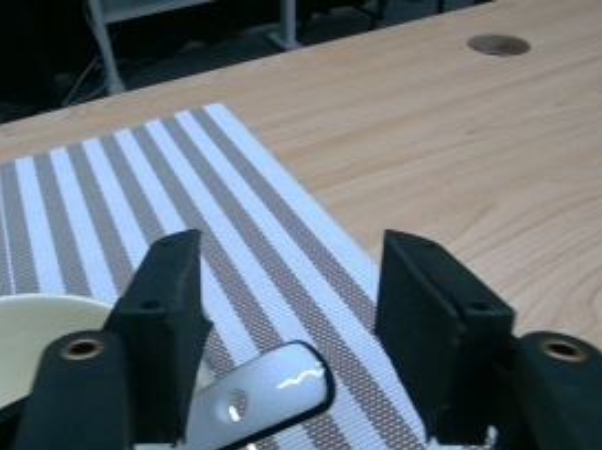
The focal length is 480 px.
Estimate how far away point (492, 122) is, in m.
0.321
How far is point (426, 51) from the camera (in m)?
0.408
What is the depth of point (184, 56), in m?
2.079
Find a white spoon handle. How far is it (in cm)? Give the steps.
Pixel: (272, 389)
Opposite edges: (210, 384), (241, 446)
Apparent size = √((241 - 210)² + (446 - 384)²) = 69 px
Actual size ≈ 1.4 cm
Distance from the camera = focal length · actual size / apparent size = 480 · 1.4 / 69 = 9.7 cm
